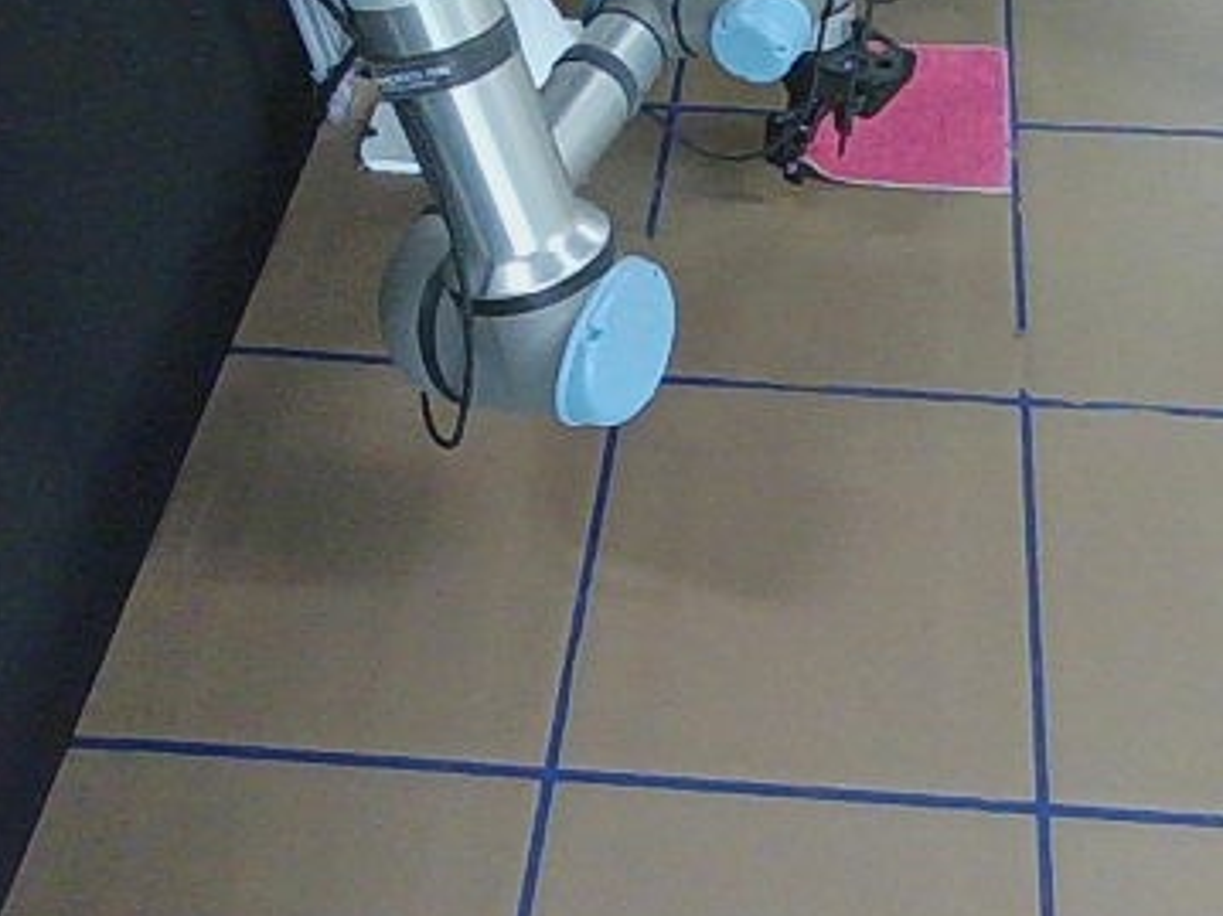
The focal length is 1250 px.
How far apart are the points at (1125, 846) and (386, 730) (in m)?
0.608
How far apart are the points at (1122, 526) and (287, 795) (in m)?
0.756
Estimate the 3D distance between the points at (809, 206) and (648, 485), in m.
0.396
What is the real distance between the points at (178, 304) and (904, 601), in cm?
85.6
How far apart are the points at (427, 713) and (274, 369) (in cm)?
42.0
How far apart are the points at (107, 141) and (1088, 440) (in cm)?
97.1
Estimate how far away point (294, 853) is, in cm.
98.4
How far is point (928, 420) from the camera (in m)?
1.221
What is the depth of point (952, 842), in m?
0.988
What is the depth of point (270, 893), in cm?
96.6
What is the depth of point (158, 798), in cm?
100.9
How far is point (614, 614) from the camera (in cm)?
110.4
